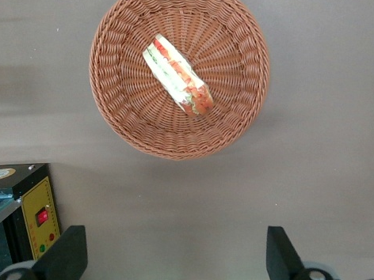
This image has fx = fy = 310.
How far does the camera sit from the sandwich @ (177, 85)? About 45 cm
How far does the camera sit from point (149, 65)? About 51 cm
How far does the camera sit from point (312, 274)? About 10 cm
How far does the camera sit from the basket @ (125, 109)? About 56 cm
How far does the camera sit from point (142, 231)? About 64 cm
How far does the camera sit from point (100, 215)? About 64 cm
